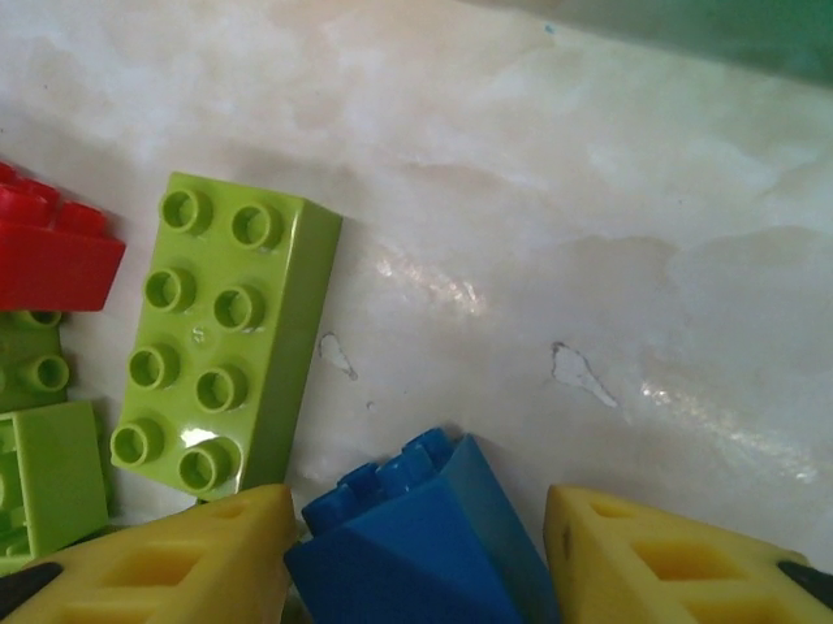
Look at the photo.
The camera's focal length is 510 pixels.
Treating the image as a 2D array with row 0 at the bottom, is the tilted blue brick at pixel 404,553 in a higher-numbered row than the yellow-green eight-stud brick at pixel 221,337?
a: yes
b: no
b: no
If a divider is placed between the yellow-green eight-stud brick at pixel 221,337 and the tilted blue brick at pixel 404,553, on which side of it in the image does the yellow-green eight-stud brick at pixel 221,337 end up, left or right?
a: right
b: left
b: left
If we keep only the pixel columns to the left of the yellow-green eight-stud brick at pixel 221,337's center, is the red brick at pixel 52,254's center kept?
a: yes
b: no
a: yes
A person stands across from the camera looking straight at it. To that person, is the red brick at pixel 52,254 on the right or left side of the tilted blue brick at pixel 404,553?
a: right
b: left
a: right
